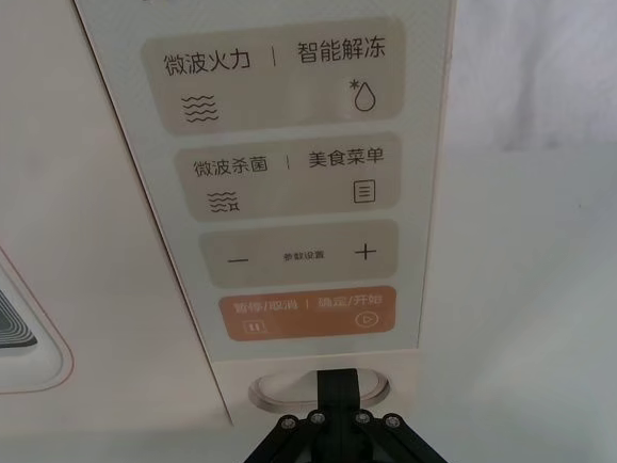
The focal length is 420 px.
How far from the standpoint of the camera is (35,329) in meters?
0.147

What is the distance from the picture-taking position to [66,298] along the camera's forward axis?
0.137 metres

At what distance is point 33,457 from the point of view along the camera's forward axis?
0.200m

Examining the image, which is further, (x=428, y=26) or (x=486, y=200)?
(x=486, y=200)

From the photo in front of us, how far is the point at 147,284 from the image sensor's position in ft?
0.436

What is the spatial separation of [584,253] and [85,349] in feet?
0.981

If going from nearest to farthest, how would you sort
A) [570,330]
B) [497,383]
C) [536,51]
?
1. [497,383]
2. [570,330]
3. [536,51]

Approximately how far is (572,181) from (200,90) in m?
0.354

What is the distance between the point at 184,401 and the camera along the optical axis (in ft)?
0.572

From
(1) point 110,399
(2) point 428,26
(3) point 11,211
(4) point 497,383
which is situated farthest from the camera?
(4) point 497,383

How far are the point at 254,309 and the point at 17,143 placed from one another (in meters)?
0.081

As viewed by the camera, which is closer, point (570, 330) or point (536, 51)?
point (570, 330)

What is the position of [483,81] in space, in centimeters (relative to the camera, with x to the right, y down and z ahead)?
(18.1, -15.5, 42.9)

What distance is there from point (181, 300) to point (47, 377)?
0.248ft

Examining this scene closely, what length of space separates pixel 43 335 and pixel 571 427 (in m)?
0.227

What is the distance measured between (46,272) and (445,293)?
8.45 inches

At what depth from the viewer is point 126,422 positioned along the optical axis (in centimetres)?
18.6

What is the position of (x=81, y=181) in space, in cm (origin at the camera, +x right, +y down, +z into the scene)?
(-6.0, -1.3, 11.1)

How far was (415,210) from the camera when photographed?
116mm

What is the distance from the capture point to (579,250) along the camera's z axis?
28.3 cm

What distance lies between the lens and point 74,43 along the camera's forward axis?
9.0 centimetres

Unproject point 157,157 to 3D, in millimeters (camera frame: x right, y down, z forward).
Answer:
(-38, -19, 106)

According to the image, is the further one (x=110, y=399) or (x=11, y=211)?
(x=110, y=399)
